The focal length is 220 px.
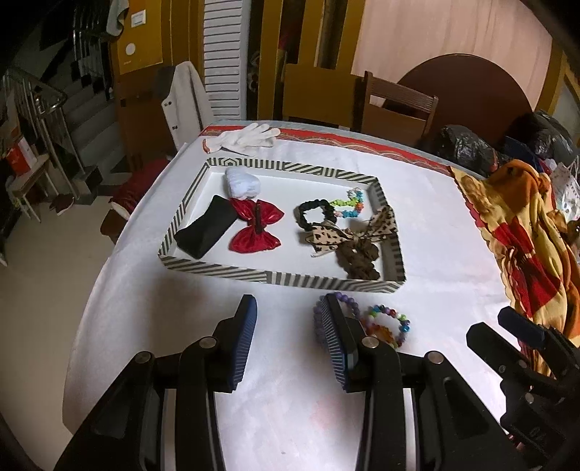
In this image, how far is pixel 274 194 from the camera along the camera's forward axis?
1.271 feet

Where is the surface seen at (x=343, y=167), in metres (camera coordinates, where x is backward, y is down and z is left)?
(-0.470, -0.170, -0.118)

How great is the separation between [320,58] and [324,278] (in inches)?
43.57

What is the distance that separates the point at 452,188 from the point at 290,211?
49.6 cm

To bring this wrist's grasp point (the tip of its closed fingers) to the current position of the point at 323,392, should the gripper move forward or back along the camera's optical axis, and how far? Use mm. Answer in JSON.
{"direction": "forward", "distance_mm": 81}

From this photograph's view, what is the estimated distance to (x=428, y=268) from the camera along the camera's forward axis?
32.9cm

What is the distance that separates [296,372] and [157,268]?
0.234m

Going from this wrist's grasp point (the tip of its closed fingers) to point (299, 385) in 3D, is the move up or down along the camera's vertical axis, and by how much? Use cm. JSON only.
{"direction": "down", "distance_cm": 12.5}

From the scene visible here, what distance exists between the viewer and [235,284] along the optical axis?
28.1cm

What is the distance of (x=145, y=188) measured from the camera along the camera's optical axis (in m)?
0.834

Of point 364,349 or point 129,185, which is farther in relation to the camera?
point 129,185

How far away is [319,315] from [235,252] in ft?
0.468

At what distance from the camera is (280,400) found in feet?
0.663

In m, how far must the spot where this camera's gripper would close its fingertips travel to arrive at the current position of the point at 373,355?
0.069

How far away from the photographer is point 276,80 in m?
0.855

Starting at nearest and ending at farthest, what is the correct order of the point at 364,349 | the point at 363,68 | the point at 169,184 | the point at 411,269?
the point at 364,349
the point at 411,269
the point at 169,184
the point at 363,68

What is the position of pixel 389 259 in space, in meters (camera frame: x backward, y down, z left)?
(-0.314, 0.024, -0.150)

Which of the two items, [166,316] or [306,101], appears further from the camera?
[306,101]

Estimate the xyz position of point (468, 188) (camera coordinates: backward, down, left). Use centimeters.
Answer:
(-49.8, -16.6, -53.5)

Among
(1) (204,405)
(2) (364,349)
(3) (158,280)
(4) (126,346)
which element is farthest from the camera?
(3) (158,280)

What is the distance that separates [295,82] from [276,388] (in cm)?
107.9

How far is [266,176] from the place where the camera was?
1.359 feet

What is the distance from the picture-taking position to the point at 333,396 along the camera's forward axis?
8.20 inches

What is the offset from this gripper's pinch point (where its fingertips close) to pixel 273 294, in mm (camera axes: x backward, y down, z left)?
(-149, 30, 22)

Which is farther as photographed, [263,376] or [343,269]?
[343,269]

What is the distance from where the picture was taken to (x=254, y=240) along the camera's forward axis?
1.004ft

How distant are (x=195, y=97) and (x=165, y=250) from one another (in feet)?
2.805
